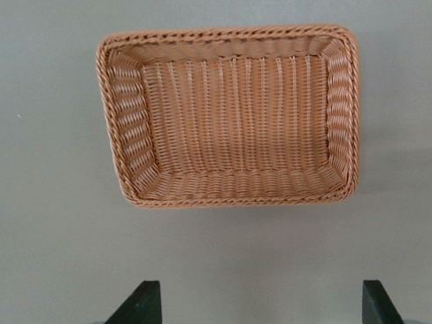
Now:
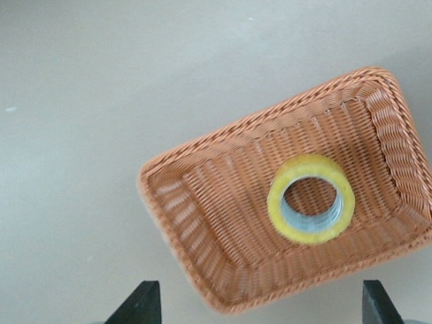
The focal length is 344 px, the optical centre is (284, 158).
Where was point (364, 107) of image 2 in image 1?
[324, 66]
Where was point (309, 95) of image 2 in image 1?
[280, 30]
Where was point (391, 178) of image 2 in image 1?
[326, 138]
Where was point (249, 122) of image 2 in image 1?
[219, 34]
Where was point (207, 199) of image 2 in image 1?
[157, 98]
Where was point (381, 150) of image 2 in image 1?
[326, 111]
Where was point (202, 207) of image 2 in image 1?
[149, 103]
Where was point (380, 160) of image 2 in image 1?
[321, 118]
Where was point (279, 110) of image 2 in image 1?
[250, 33]
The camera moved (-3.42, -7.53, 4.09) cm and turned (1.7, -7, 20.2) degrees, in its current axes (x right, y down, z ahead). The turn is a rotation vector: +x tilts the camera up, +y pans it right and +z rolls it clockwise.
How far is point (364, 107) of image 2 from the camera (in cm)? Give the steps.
In image 1: (324, 66)
Lens distortion: small
With the camera's turn undone = (324, 66) rotated by (-1.7, 7, -20.2) degrees = (333, 60)
Disparity in y = 60 − 107 = -47 px
Pixels from centre = 60 − 158 = -98 px
Depth = (focal length × move down − pixels from centre × move ahead) ÷ disparity = (344 × (-7.53) − (-98) × 4.09) ÷ (-47) = (-2590.32 − (-400.82)) ÷ (-47) = -2189.5 ÷ (-47) = 46.6 cm
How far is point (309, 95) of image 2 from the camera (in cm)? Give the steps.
In image 1: (280, 30)
Lens distortion: small
With the camera's turn undone = (280, 30) rotated by (-1.7, 7, -20.2) degrees = (279, 43)
Disparity in y = 43 − 95 = -52 px
Pixels from centre = 43 − 158 = -115 px
Depth = (focal length × move down − pixels from centre × move ahead) ÷ disparity = (344 × (-7.53) − (-115) × 4.09) ÷ (-52) = (-2590.32 − (-470.35)) ÷ (-52) = -2119.97 ÷ (-52) = 40.8 cm
